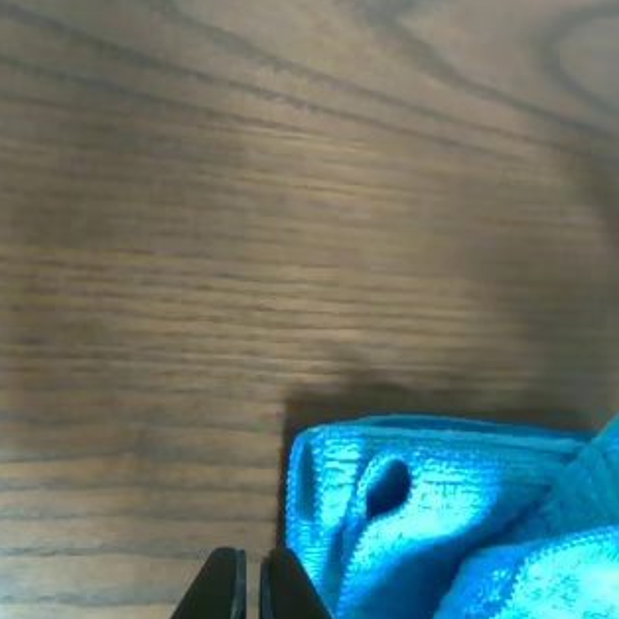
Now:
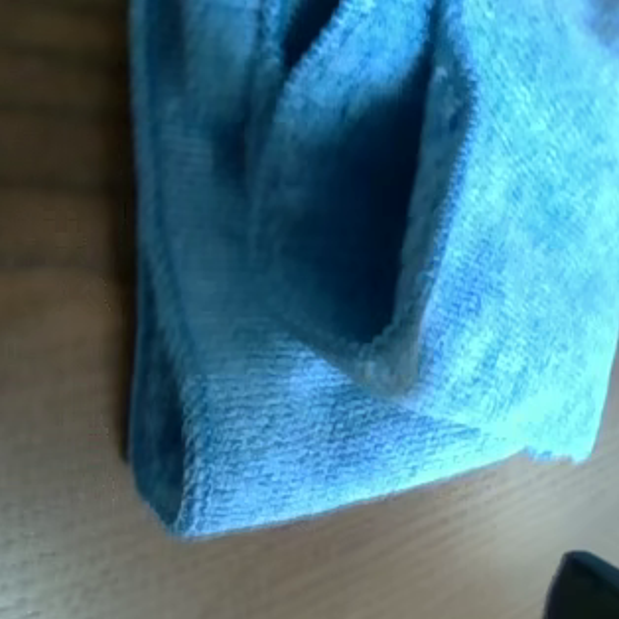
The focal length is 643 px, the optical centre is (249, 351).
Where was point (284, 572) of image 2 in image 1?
out of view
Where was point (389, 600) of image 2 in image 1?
out of view
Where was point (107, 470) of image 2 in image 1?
out of view
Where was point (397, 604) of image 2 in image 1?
out of view
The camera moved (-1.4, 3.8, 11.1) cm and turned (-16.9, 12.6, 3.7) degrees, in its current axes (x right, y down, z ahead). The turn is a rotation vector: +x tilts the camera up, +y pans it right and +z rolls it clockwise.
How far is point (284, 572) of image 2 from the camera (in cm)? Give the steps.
In image 1: out of view, so can't triangulate
Depth by eye ≈ 16.8 cm
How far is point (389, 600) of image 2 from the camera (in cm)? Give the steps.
In image 1: out of view, so can't triangulate
Depth by eye ≈ 19.3 cm
